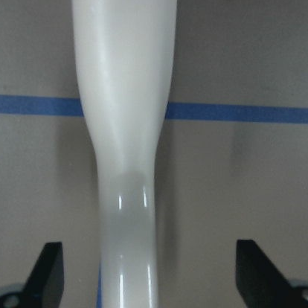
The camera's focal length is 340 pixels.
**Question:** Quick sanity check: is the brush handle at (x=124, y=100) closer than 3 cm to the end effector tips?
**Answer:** no

